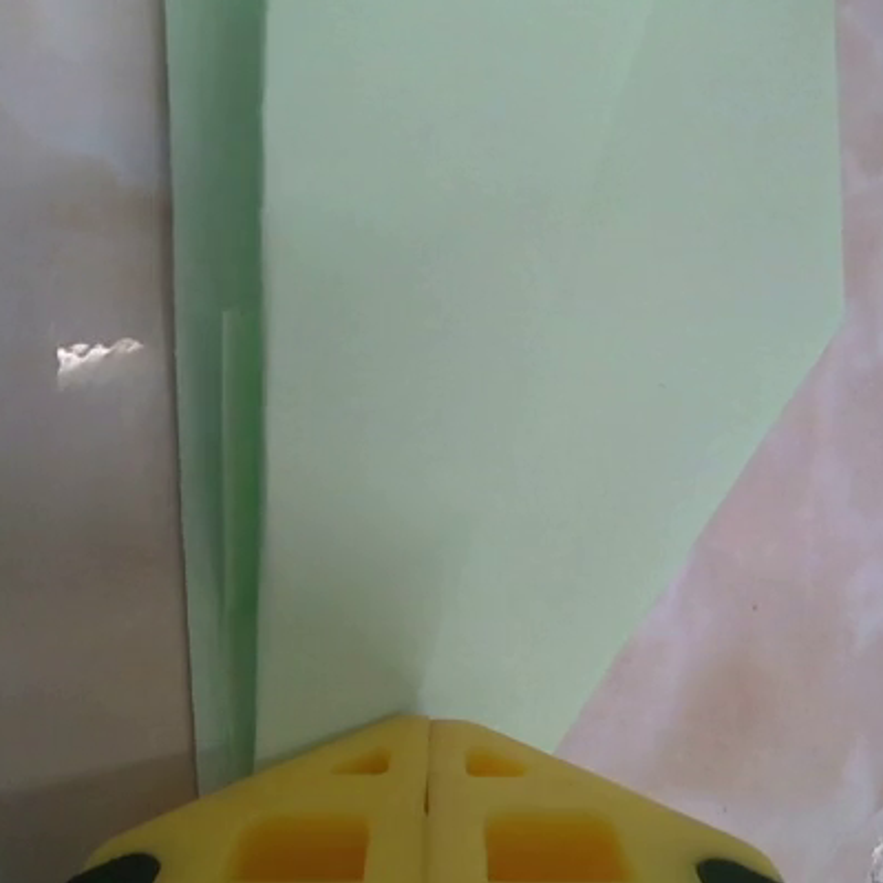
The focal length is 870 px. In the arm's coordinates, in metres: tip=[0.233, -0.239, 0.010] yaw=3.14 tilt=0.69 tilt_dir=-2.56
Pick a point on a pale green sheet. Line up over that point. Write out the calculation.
Pale green sheet: pixel (555, 215)
Going straight down, the gripper lands at: (418, 759)
Error right in the image ≈ 0.018 m
Error up in the image ≈ 0.060 m
Image right, in the arm's axes = (cos(yaw), sin(yaw)) = (cos(3.14), sin(3.14)) = (-1.000, 0.002)
Image up, in the arm's axes = (-sin(yaw), cos(yaw)) = (-0.002, -1.000)
Move = error right * image right + error up * image up = 0.018 * (-1.000, 0.002) + 0.060 * (-0.002, -1.000) = (-0.018, -0.060) m
Target = tip + move = (0.233, -0.239) + (-0.018, -0.060) = (0.215, -0.299) m
Length of the move = sqrt((-0.018)^2 + (-0.060)^2) = 0.063 m
Already lined up (within 0.02 m)? 0.063 >= 0.02, so no
